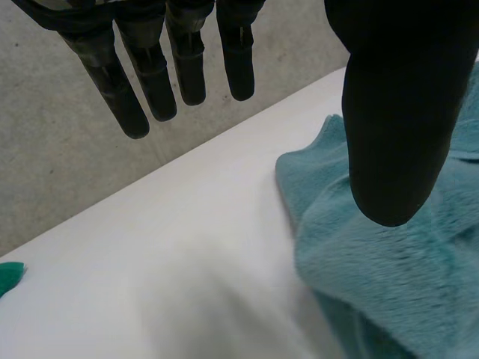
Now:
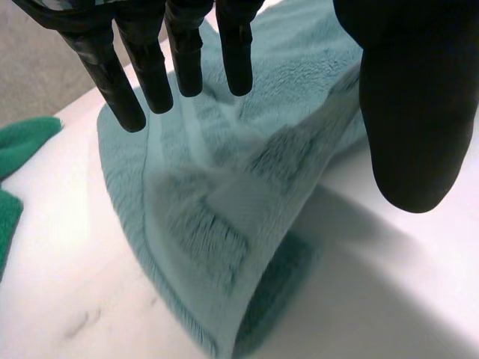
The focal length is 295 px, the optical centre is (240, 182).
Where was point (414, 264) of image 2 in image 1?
out of view
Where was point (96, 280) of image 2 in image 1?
out of view
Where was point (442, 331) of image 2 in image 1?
out of view
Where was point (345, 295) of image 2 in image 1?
out of view
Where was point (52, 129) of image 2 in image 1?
[12, 278]
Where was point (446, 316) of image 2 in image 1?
out of view
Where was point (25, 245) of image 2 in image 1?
out of view
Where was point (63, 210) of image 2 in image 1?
out of view
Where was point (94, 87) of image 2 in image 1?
[68, 219]
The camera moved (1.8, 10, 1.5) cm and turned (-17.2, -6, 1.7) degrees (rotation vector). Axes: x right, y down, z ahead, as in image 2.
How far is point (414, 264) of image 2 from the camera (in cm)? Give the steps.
Match in image 1: out of view, so can't triangulate
Depth by eye ≈ 13.5 cm
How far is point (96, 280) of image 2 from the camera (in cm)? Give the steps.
Match in image 1: out of view, so can't triangulate
Depth by eye ≈ 19.3 cm
